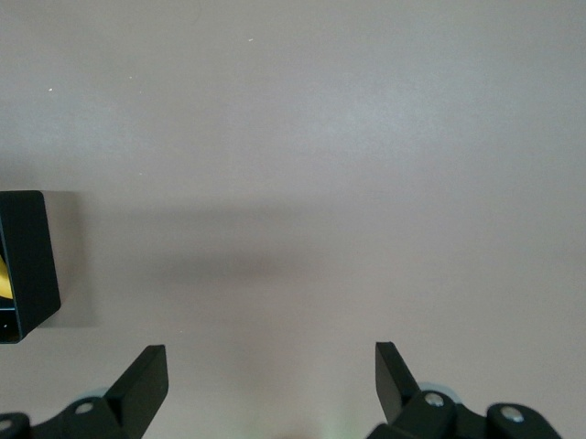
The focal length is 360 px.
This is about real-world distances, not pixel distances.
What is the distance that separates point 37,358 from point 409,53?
34.05 inches

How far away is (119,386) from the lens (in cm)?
11.7

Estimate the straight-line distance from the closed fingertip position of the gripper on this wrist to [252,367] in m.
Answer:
0.538

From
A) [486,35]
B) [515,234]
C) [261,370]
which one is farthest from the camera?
[261,370]

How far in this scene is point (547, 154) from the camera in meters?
0.549

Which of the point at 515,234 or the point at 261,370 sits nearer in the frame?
the point at 515,234

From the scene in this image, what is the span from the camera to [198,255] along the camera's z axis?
0.619 m

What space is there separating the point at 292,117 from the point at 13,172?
49.6cm

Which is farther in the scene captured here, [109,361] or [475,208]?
[109,361]

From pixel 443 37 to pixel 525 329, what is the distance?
1.643 ft

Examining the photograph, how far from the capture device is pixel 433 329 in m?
0.616

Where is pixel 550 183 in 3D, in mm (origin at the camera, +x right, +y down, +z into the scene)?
(405, -60, 557)

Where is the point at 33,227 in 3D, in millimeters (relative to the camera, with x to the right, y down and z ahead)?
(-432, 10, 578)

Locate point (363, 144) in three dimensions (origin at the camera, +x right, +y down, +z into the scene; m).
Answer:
(0.109, -0.123, 0.565)

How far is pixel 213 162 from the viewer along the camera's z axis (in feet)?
1.922

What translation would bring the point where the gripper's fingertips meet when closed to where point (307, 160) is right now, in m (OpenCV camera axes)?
(0.030, -0.158, 0.412)

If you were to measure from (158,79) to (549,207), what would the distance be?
0.661 metres

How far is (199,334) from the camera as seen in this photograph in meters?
0.648

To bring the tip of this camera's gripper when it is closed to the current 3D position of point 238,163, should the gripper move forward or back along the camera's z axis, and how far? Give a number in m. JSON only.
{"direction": "forward", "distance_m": 0.420}

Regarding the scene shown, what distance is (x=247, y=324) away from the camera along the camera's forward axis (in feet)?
2.093

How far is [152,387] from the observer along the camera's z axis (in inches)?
5.30

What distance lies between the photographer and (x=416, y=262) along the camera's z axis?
59.6 cm

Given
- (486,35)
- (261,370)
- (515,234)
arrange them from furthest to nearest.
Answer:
1. (261,370)
2. (515,234)
3. (486,35)

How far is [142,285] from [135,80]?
0.353 meters

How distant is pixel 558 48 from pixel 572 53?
21 mm

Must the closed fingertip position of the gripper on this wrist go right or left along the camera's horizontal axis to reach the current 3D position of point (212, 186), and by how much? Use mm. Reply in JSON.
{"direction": "left", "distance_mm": 127}

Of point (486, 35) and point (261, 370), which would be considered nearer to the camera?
point (486, 35)
